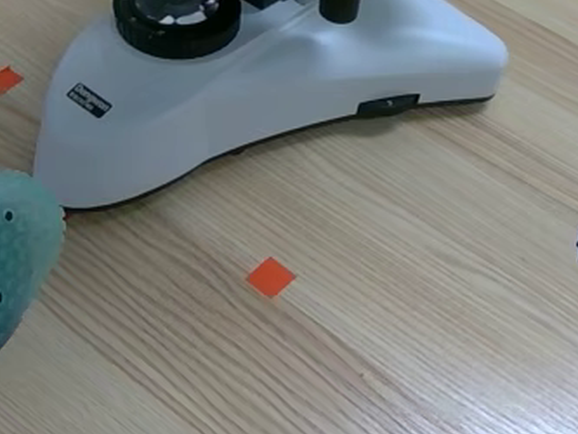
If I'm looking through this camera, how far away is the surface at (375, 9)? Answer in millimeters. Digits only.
418

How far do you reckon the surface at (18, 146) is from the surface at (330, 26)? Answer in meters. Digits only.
0.192

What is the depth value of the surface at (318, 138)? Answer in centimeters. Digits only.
43.2

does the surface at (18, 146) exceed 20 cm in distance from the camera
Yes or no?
yes

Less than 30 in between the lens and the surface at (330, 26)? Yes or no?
yes

